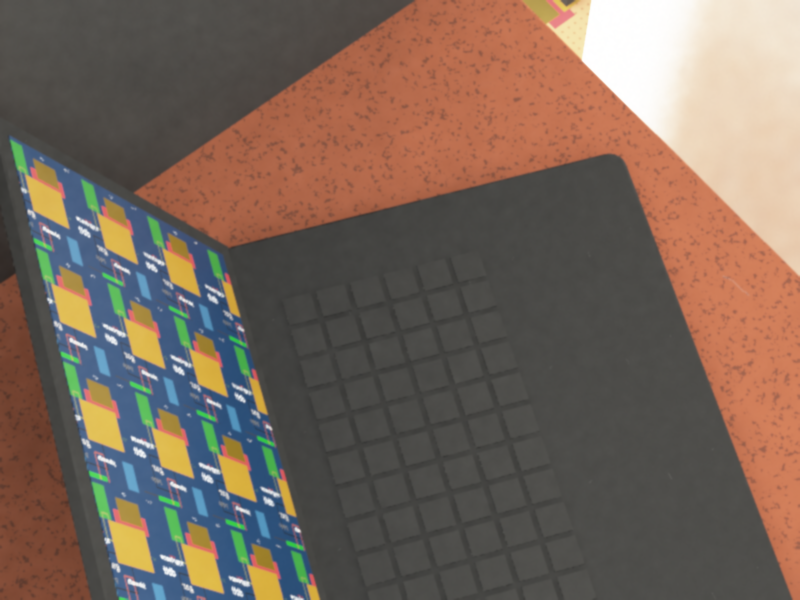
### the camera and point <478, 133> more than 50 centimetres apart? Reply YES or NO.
YES

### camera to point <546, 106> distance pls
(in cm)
121.0

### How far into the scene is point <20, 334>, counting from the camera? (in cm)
114.4

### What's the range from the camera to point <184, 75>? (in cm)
112.4

